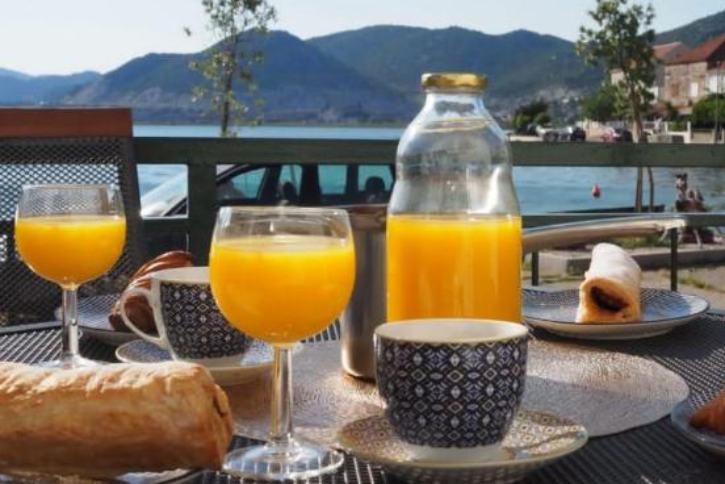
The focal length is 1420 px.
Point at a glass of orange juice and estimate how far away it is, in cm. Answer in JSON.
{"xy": [281, 312], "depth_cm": 85.7}
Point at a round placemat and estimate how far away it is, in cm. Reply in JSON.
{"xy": [549, 392], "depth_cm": 95.3}
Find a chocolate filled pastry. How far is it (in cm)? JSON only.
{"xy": [43, 418], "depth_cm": 72.0}
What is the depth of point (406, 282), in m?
0.999
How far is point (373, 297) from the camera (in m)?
1.023
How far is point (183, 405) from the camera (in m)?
0.728
